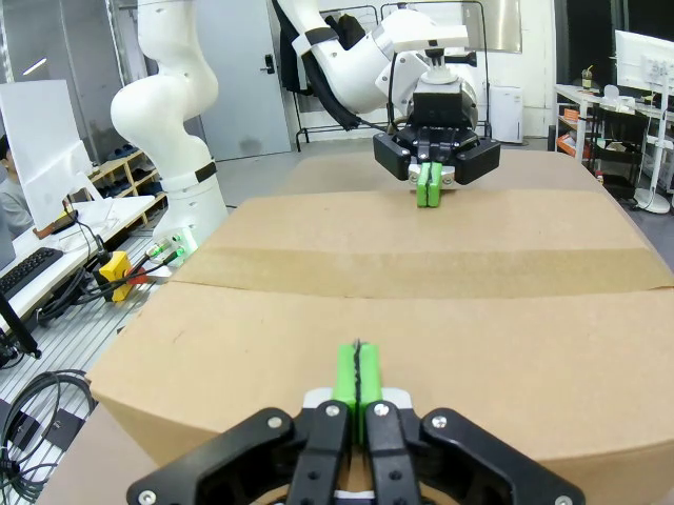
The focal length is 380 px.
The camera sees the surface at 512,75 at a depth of 128.0 inches.
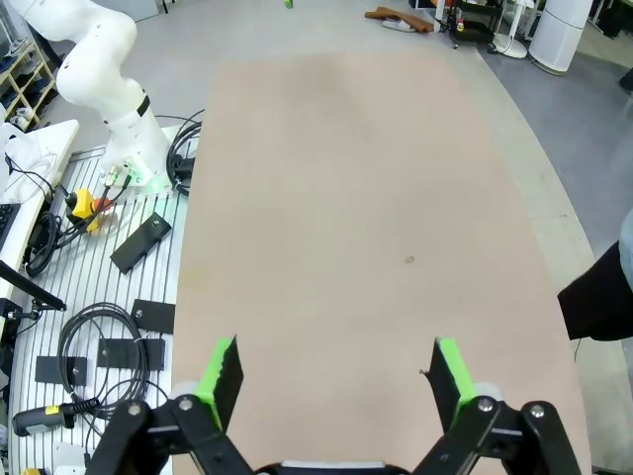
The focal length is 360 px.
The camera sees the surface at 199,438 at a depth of 3.1 inches.
